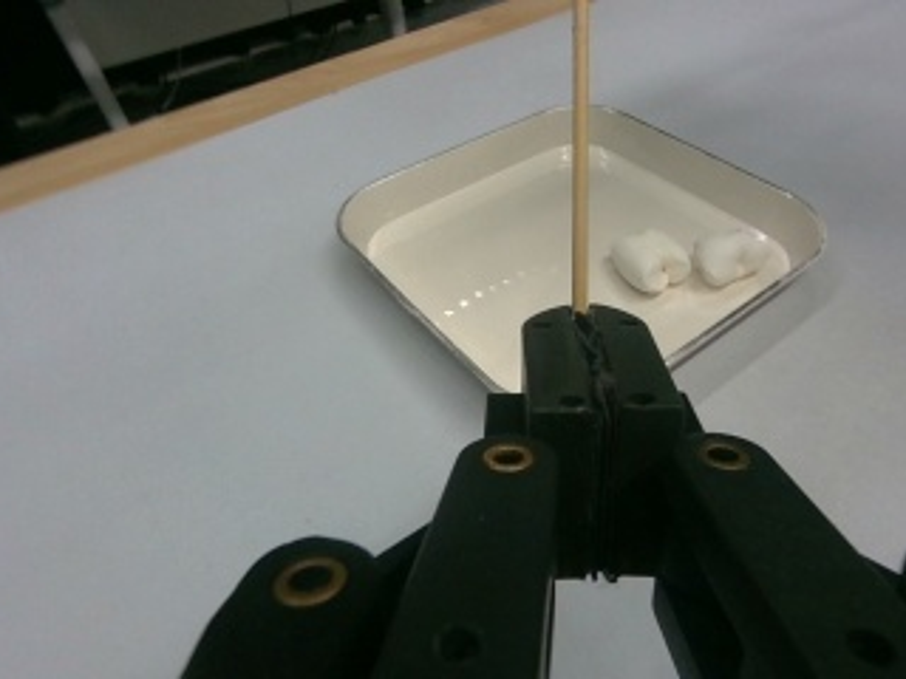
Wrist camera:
Before the grasp: does the white marshmallow at x=652, y=261 fit within a 1 centimeter grip aperture?
Options: Yes | No
No
Is the white marshmallow at x=652, y=261 or is the shallow white rectangular tray the farther one from the camera?
Options: the shallow white rectangular tray | the white marshmallow
the shallow white rectangular tray
